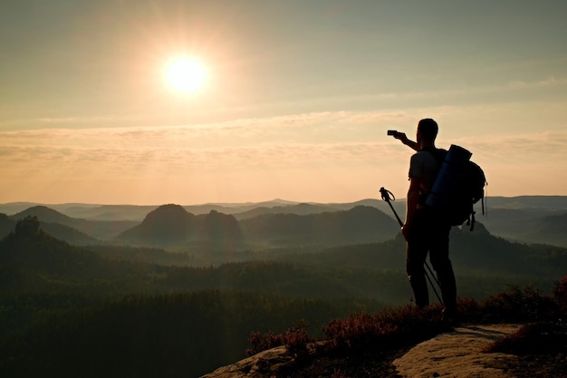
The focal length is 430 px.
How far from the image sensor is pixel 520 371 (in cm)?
569

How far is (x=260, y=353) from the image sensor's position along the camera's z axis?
988cm

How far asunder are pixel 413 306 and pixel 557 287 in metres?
3.56

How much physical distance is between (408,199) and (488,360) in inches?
139

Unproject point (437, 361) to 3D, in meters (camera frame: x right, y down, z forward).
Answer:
(2.38, 2.65, 6.65)

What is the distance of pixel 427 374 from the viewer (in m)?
6.23

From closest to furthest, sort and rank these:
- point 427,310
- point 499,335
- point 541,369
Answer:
1. point 541,369
2. point 499,335
3. point 427,310

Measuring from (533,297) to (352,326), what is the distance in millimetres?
4297

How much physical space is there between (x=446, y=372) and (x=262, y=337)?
5.62 meters

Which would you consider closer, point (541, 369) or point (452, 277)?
point (541, 369)

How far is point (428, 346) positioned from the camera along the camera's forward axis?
752 centimetres

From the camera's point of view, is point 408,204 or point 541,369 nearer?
point 541,369

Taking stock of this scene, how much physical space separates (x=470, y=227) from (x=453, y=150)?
1.96 meters

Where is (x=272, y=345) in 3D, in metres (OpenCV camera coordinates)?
(-0.27, 3.72, 10.26)

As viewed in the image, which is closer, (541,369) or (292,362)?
(541,369)

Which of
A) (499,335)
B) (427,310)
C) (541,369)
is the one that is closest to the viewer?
(541,369)

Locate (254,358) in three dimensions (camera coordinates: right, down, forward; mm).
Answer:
(-647, 3725, 9500)

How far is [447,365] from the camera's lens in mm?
6316

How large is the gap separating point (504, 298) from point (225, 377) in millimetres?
6579

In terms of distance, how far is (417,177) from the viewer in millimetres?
8773

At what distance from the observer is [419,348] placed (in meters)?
7.54

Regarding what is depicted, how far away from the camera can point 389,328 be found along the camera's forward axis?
8398mm

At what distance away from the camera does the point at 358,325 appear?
8.84m
